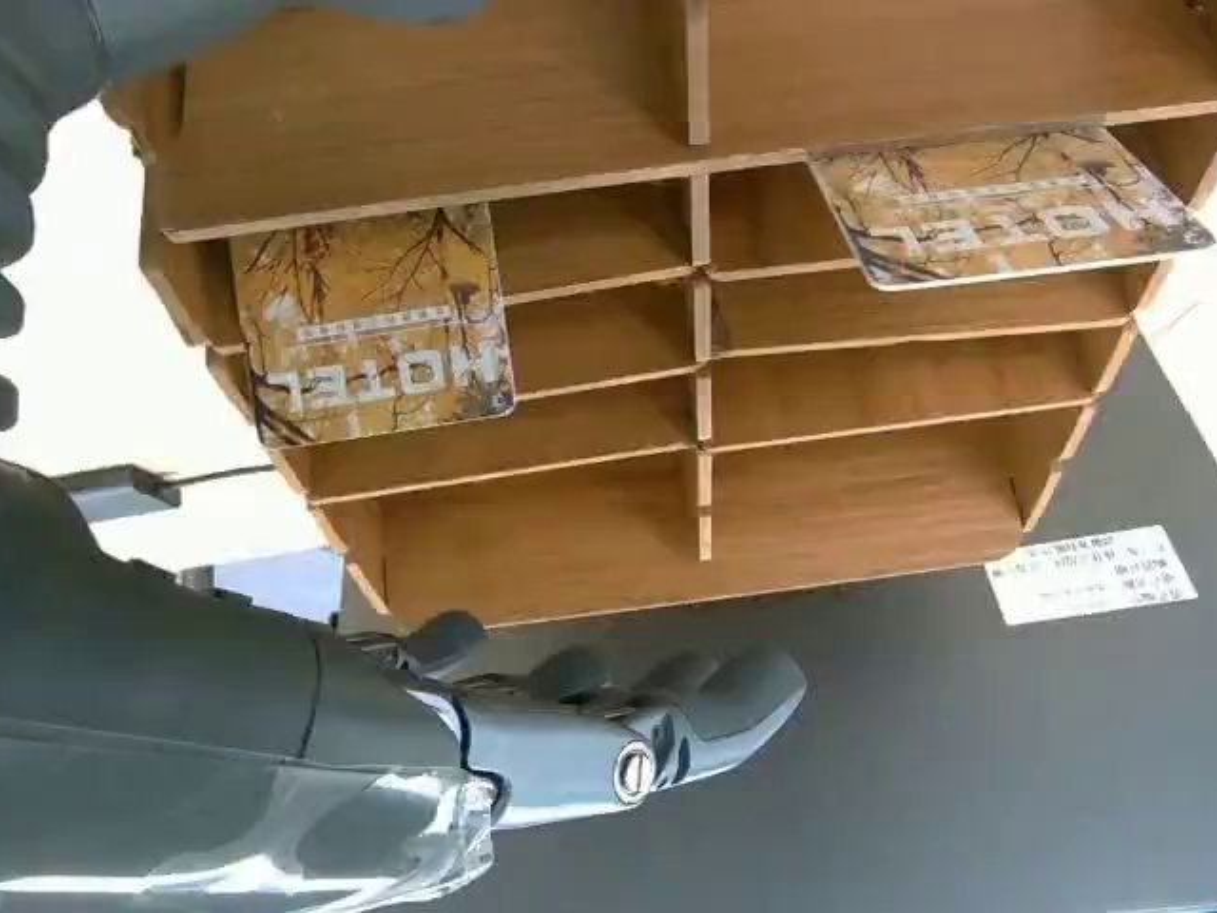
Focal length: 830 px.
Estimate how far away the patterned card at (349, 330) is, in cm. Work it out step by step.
True span ≈ 5.2 cm
Opposite edges: (247, 345), (503, 308)
Span in the image = sqrt((503 - 247)^2 + (345 - 308)^2) = 259 px
Depth = focal length * true span / span in the image = 830 * 5.2 / 259 = 16.7 cm
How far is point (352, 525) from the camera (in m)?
0.237
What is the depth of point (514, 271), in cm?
17.4
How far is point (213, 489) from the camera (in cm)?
52.4
